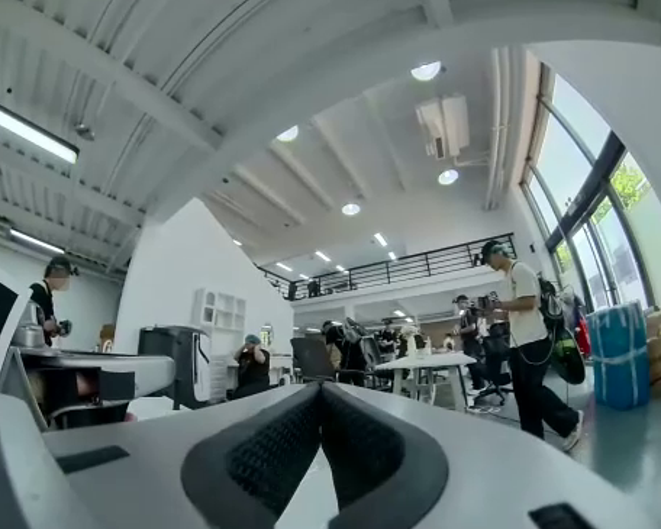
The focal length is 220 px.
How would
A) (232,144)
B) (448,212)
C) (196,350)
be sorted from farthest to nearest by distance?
(448,212), (196,350), (232,144)

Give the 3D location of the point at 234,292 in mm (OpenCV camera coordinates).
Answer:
(-1950, 544, 4175)

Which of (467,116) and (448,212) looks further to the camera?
(448,212)

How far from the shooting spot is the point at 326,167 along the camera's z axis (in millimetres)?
6098

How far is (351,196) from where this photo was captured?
23.561ft

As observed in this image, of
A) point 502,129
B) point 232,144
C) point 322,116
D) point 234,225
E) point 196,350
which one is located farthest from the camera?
point 234,225

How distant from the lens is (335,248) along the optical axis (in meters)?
7.458

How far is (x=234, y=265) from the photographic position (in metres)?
4.372

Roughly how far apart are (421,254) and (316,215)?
382.3 centimetres

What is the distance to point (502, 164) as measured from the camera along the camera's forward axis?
417.7 cm

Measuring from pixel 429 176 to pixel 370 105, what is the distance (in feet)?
9.174

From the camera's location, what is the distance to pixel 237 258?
4501 millimetres

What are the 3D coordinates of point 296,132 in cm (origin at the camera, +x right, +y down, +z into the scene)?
(-67.0, -266.2, 404.9)

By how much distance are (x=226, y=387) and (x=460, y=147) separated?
266.90 inches

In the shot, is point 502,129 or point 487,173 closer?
point 502,129

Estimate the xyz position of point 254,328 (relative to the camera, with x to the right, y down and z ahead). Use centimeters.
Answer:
(-163.3, 135.8, 441.1)

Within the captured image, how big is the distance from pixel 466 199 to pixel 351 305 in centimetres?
468.2

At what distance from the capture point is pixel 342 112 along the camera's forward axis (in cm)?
454.6

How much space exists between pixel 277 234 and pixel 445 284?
6100 mm

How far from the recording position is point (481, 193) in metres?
5.608

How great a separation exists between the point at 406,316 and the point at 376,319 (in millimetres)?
987

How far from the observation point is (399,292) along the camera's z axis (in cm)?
597.5

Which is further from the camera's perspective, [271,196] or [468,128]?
[271,196]
